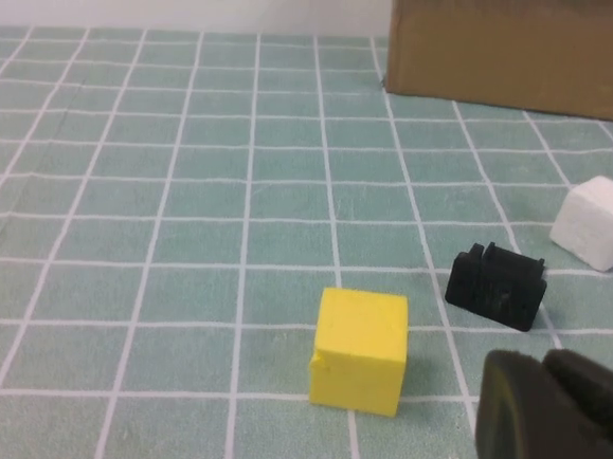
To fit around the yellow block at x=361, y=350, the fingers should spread 1.4 in.
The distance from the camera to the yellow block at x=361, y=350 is 9.5 in.
